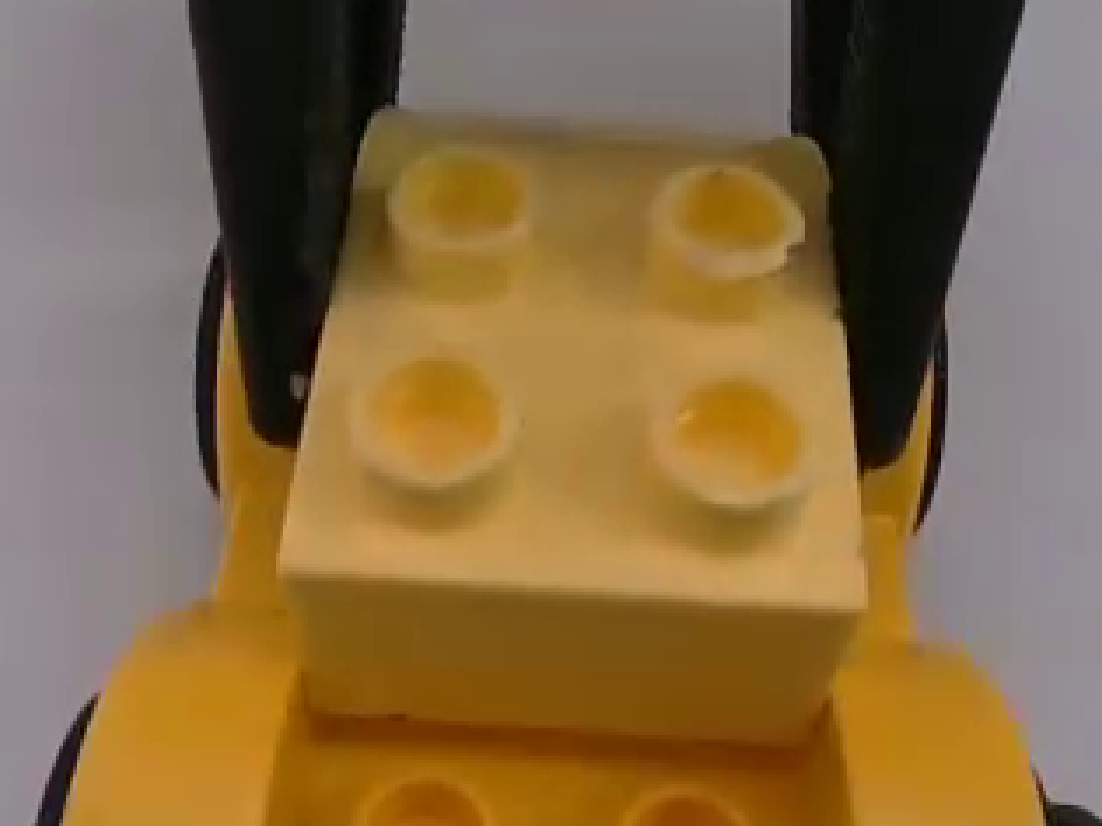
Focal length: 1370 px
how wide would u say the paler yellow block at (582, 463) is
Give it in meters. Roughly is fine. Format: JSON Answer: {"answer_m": 0.03}
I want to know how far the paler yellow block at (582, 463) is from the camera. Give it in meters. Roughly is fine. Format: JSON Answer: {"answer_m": 0.08}
